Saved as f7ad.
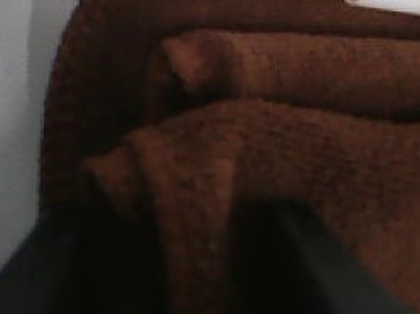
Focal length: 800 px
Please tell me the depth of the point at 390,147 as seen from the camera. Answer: About 125mm
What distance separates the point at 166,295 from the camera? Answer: About 112mm
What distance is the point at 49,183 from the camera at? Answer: About 123mm
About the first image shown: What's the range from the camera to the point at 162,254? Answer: About 110mm
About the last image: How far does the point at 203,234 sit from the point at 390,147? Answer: About 35mm
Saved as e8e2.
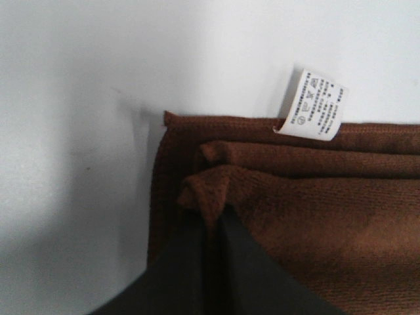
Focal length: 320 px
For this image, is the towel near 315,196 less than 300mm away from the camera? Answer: Yes
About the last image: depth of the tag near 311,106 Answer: About 137mm
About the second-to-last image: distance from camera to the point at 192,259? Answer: About 109mm
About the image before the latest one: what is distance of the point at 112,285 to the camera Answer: About 116mm
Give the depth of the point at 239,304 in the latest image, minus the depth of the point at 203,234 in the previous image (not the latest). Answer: -47mm
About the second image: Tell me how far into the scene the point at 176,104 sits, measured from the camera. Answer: About 127mm
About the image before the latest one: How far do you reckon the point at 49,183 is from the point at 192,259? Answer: About 28mm
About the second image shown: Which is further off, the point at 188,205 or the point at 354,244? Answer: The point at 354,244
